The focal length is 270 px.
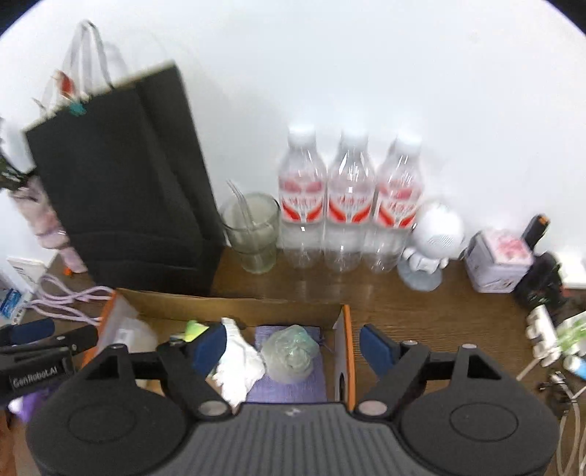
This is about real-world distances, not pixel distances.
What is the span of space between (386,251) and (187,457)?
1.324 ft

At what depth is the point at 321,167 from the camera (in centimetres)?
32.9

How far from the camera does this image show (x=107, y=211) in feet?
1.005

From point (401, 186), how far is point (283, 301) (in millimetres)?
207

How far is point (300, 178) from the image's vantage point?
33.0cm

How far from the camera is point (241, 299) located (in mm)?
326

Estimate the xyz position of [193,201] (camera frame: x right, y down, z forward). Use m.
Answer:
(-0.134, -0.083, 0.336)

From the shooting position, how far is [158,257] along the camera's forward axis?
1.192 ft

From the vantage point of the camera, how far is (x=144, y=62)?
0.244 m

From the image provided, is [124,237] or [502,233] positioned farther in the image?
[502,233]

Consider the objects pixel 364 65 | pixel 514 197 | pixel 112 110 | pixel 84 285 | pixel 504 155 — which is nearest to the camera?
pixel 112 110

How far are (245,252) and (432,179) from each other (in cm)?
29.9

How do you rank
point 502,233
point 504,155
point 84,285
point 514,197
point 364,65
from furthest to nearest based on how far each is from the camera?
point 84,285, point 502,233, point 514,197, point 504,155, point 364,65

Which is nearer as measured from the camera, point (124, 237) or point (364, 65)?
point (364, 65)

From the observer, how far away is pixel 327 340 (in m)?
0.355

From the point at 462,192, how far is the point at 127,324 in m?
0.517

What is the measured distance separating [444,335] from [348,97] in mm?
355

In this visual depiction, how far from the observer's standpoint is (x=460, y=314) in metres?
0.378

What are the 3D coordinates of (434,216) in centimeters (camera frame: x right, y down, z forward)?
(19.5, -6.6, 34.2)

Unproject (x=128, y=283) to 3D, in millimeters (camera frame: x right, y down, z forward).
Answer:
(-294, 35, 416)

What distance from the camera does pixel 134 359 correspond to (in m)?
0.079

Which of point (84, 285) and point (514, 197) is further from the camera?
point (84, 285)

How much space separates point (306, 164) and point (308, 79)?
10.9cm
